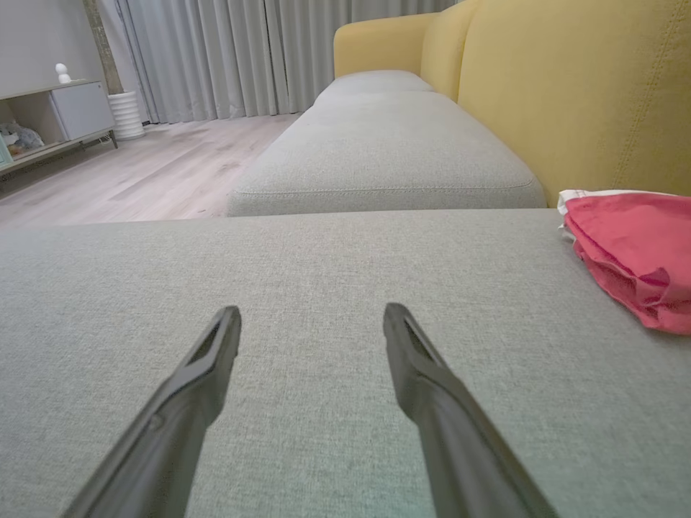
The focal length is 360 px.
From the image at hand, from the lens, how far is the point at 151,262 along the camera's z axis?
1.033ft

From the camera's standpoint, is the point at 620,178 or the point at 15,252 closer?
the point at 15,252

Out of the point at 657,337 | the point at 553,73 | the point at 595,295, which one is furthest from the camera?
the point at 553,73

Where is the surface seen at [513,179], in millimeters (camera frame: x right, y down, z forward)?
(269, -127, 614)

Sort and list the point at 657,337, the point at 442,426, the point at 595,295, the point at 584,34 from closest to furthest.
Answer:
the point at 442,426, the point at 657,337, the point at 595,295, the point at 584,34

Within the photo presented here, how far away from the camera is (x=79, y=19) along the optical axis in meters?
2.710

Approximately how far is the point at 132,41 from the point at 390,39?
99.65 inches

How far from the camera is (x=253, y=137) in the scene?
2685mm

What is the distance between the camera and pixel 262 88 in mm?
3472

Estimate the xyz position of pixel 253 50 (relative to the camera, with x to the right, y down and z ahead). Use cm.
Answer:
(-84.7, -191.9, 332.4)

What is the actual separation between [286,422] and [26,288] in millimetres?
284

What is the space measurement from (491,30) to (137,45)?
11.741 ft

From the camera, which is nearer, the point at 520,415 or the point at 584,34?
the point at 520,415

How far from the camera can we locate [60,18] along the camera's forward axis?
8.293ft

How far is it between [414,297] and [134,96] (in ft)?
11.575

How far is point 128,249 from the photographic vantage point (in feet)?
1.132

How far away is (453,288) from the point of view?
267 millimetres

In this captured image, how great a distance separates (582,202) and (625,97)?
0.302m

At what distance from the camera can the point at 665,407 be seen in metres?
0.184

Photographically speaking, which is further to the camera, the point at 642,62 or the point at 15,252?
the point at 642,62

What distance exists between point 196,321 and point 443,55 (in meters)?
1.835

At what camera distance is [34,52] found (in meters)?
2.314

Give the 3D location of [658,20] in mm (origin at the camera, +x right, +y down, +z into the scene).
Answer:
(365, -279, 451)
